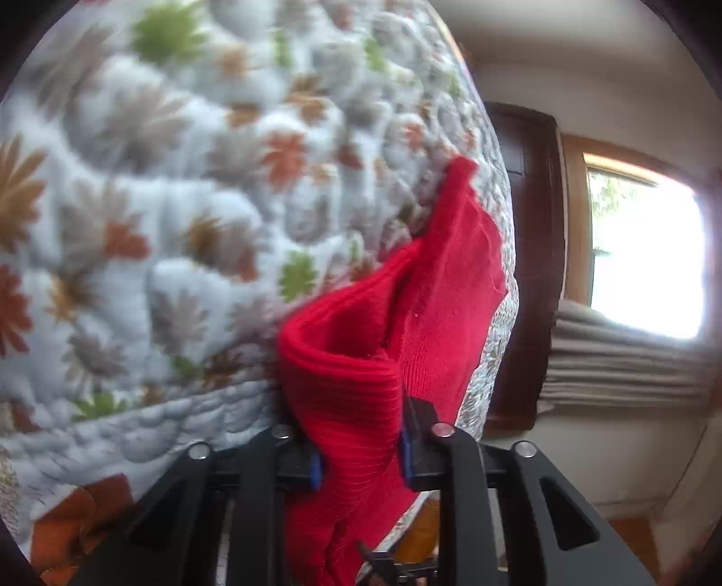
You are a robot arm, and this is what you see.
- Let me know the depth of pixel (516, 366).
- 125.3 cm.
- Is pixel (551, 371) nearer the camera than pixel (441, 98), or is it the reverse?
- Pixel (441, 98).
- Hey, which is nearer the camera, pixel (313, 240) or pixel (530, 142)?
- Pixel (313, 240).
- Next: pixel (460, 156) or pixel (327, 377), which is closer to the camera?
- Pixel (327, 377).
